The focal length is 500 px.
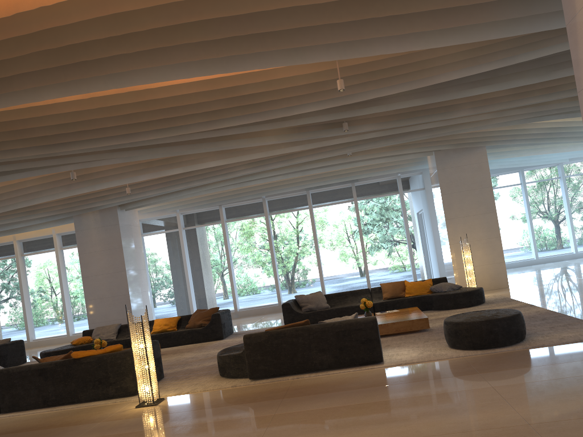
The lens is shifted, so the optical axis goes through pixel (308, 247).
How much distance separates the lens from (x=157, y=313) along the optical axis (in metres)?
16.0

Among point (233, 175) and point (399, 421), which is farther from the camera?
point (233, 175)

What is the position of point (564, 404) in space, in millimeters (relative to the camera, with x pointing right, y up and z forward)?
(1929, -1184, 3813)

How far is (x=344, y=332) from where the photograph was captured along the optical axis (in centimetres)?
609

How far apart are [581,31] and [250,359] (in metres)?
4.83

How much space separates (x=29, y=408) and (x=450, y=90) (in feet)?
24.3

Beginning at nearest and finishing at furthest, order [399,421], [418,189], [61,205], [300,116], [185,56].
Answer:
[399,421] → [185,56] → [300,116] → [61,205] → [418,189]

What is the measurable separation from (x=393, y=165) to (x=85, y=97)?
932cm

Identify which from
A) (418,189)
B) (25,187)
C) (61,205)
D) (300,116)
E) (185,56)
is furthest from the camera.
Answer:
(418,189)

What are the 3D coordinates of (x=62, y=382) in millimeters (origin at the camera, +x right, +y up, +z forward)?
(-3165, -1726, 6479)

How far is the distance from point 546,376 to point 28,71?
5.92 meters

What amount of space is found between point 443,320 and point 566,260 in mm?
11848

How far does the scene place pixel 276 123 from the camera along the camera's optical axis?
7.88 m

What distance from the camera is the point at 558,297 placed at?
9393 millimetres

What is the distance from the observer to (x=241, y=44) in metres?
5.21

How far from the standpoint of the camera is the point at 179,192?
1270 centimetres

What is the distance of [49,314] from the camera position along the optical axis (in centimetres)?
1636

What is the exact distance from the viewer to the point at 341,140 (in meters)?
9.60

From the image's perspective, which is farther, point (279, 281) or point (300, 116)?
point (279, 281)

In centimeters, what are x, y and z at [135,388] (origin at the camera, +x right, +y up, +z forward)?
(-221, -180, 641)

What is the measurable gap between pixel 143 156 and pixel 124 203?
4.38 m

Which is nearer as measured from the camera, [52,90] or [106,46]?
[106,46]

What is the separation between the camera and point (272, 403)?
201 inches
